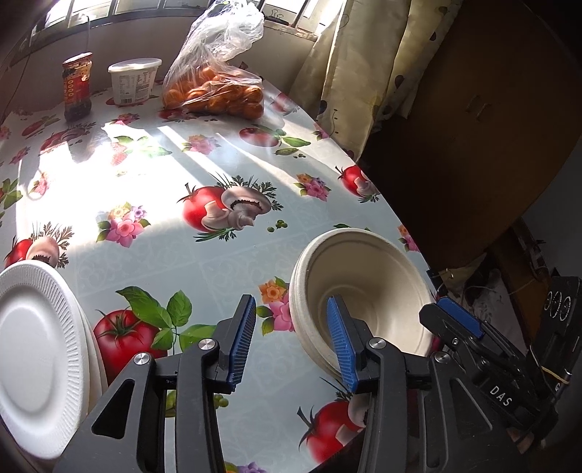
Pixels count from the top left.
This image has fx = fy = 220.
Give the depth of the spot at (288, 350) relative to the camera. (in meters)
0.173 meters
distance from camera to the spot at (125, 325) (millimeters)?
133 millimeters
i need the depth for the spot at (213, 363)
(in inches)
2.9 inches
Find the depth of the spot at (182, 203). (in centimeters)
21.8 centimeters
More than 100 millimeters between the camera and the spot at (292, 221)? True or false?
true
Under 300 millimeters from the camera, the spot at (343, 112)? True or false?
false
